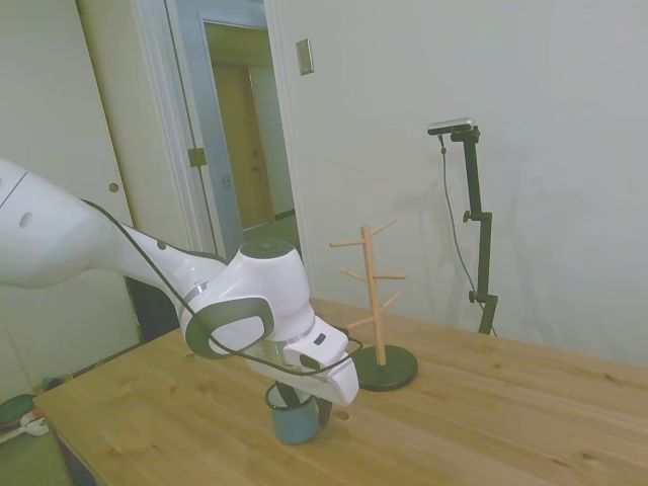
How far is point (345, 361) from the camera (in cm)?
56.7
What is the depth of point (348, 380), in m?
0.565
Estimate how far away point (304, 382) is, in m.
0.606
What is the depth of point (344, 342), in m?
0.567
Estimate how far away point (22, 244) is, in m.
0.358
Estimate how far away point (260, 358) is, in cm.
64.3
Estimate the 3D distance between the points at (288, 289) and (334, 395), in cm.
18.5
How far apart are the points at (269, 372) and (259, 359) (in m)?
0.026
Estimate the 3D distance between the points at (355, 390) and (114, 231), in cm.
39.1
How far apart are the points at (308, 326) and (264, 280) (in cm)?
10.4
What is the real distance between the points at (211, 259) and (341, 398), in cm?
27.9
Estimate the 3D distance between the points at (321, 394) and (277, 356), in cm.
9.5
